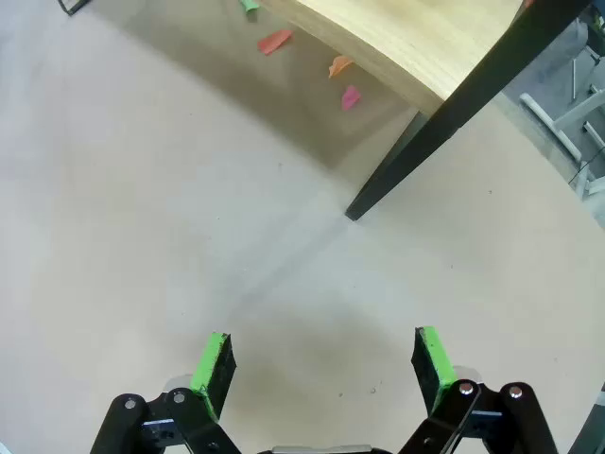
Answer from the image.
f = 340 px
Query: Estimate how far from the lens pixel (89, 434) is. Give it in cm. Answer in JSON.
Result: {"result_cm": 21.6}
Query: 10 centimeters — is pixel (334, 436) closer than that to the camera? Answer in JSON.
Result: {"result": false}
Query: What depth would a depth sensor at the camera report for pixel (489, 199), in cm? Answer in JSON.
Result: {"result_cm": 28.8}
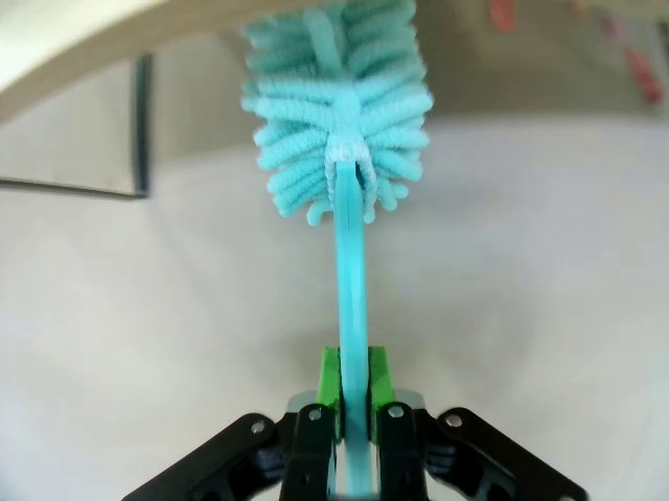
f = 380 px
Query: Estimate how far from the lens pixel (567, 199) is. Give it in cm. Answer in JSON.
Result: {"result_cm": 19.6}
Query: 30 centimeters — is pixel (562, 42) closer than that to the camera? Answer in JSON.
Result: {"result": true}
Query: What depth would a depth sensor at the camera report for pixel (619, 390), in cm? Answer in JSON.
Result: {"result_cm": 20.0}
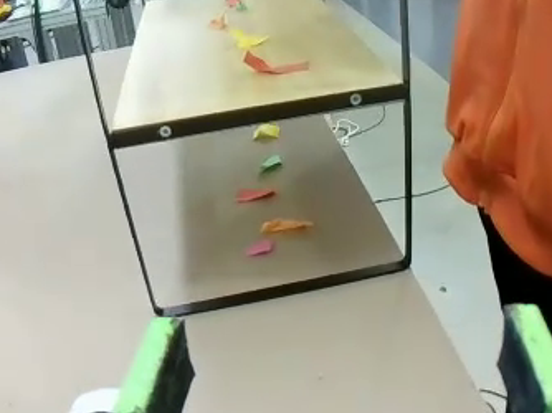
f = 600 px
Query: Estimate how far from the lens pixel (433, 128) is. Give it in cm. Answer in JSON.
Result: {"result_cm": 251.2}
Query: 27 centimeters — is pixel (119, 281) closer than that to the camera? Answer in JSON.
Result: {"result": false}
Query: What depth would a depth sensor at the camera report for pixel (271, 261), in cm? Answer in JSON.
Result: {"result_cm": 51.1}
